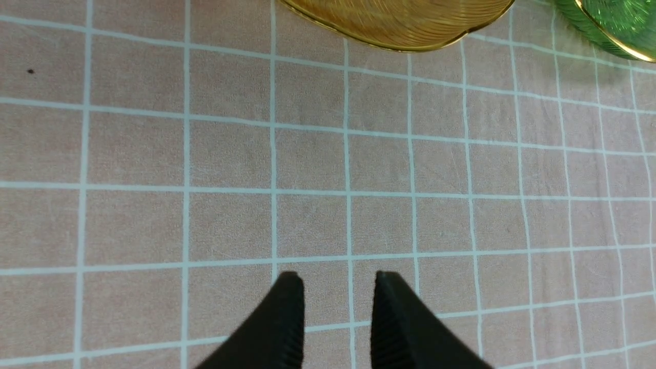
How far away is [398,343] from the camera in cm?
8.7

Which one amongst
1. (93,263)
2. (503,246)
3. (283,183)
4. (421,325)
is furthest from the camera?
(503,246)

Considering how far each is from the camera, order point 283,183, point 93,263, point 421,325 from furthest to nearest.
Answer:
point 283,183, point 93,263, point 421,325

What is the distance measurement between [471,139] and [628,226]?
175 mm

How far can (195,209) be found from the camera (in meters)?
0.247

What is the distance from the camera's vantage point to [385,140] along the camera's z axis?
11.87 inches

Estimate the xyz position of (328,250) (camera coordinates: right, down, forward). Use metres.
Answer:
(-0.001, 0.036, 0.276)

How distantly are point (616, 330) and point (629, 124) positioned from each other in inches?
7.02

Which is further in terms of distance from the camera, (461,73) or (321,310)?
(461,73)

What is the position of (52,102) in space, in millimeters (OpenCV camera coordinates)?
(-134, -42, 225)

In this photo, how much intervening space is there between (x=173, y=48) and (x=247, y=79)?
42 millimetres

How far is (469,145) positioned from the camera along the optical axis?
33.1cm

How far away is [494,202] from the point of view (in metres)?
0.336

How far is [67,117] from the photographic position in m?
0.227

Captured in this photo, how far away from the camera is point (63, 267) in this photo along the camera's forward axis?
0.718 feet

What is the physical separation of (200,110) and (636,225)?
37.1 centimetres

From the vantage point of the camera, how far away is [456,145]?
1.070 ft

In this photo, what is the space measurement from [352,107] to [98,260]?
0.168 m

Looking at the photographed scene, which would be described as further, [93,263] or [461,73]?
[461,73]

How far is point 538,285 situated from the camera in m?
0.344

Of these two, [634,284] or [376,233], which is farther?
[634,284]

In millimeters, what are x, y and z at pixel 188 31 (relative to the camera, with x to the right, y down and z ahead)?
(-78, -88, 256)

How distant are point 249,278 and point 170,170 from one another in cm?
7.2
